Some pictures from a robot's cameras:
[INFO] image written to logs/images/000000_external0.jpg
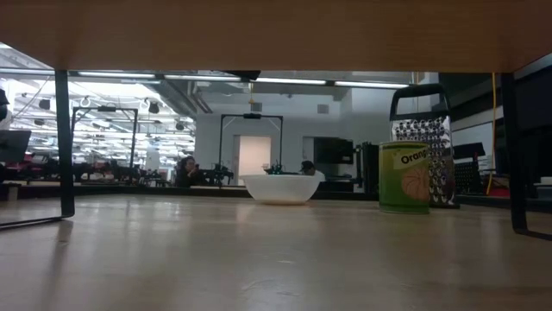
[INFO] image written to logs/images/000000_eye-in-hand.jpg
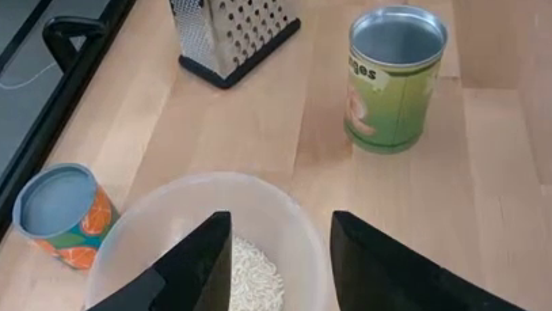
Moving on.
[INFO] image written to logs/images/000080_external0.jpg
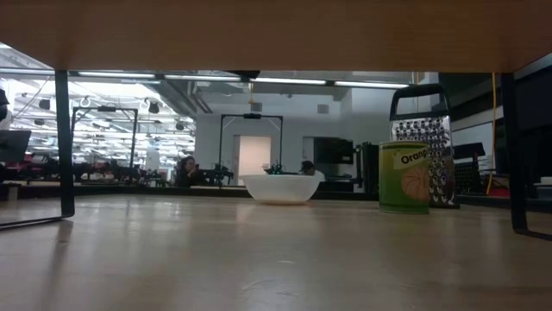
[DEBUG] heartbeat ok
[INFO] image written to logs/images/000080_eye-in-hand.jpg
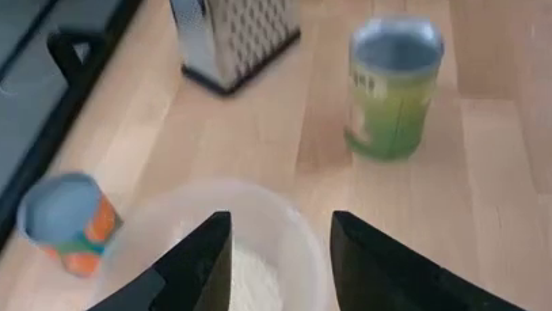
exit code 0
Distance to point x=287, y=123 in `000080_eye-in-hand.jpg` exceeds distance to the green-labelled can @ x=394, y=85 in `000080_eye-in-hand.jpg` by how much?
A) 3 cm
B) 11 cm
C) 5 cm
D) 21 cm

B

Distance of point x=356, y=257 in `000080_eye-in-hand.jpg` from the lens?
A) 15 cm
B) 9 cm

B

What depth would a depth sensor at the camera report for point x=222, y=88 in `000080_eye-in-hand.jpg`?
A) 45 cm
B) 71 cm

A

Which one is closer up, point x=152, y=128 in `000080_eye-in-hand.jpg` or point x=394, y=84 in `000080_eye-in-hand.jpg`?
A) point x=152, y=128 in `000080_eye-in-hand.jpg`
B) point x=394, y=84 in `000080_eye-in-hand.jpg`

B

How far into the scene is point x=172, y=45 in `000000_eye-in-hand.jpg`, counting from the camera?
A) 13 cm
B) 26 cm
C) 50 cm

C

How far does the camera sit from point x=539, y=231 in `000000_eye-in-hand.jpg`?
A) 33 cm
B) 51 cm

A

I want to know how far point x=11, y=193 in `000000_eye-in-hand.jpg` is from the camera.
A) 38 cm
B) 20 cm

A

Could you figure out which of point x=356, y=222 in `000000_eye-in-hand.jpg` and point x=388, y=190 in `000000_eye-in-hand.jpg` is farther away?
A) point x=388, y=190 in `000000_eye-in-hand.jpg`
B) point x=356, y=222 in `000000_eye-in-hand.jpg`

A

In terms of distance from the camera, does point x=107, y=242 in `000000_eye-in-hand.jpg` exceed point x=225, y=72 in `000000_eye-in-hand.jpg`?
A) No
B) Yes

A

